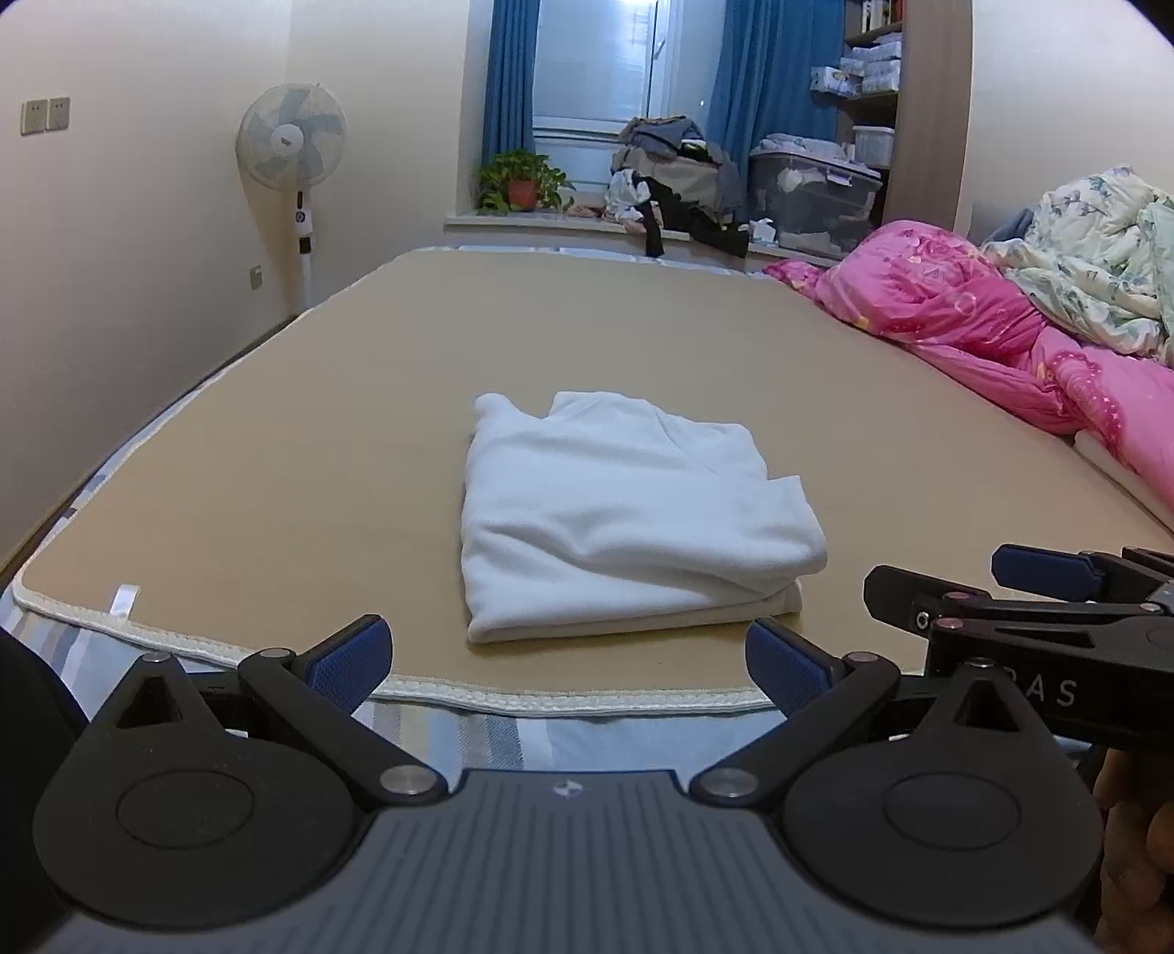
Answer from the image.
Which side of the fan at pixel <291, 137>, right or left as the camera sees it, would you poke so that it slides closer to the potted plant at pixel <519, 180>?
left

Is it true or false that the potted plant at pixel <519, 180> lies on the side of the fan at pixel <291, 137> opposite the left?
true

